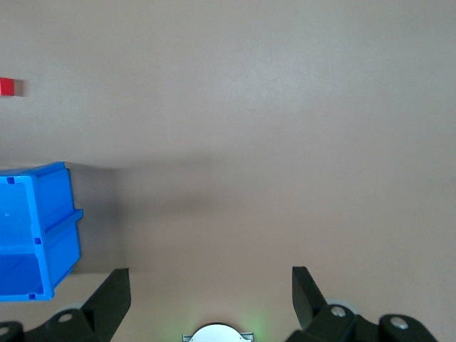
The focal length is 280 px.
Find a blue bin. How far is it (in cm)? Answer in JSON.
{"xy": [38, 214], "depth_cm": 49.1}
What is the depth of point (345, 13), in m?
0.563
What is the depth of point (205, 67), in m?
0.585
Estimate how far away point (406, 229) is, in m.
0.662
